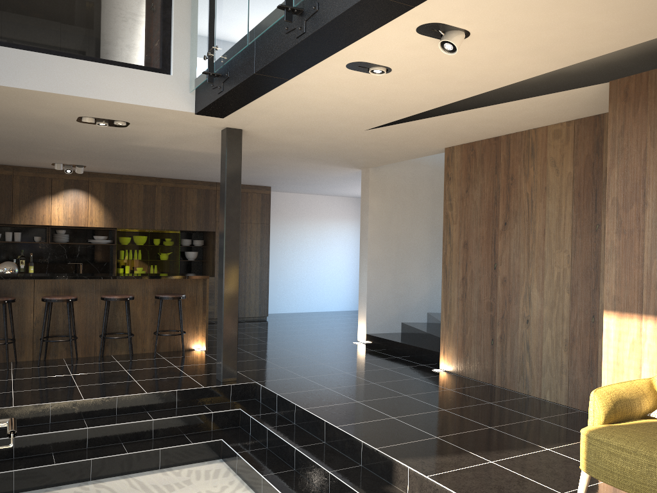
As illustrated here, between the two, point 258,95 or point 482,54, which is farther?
point 258,95

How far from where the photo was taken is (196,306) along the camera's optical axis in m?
7.91

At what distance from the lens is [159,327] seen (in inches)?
302

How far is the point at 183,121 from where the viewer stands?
575 centimetres

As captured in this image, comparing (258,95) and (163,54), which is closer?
(258,95)

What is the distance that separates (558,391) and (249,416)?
2.96 meters

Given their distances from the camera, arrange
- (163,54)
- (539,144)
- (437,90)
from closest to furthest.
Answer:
(437,90)
(163,54)
(539,144)

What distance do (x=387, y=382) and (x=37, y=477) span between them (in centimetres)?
339

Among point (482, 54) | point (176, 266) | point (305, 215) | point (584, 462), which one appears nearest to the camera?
point (584, 462)

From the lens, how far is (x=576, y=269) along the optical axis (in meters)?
5.29

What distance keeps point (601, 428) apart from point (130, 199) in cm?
896

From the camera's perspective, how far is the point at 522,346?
19.1 feet

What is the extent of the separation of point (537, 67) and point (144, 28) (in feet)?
71.7

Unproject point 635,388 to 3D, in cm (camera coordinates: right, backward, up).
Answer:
(180, -334, -79)

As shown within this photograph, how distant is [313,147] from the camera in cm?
706

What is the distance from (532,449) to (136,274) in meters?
5.58

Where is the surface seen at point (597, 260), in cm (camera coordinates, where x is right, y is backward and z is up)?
(241, -510, -6)

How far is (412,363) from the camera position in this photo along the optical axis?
7.26 metres

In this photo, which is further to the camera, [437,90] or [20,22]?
[20,22]

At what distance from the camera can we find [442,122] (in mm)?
5585

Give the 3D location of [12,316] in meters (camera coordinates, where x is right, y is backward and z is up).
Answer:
(-3.70, -6.66, -0.72)

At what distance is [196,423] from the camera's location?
5460 mm

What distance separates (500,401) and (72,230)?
832 centimetres
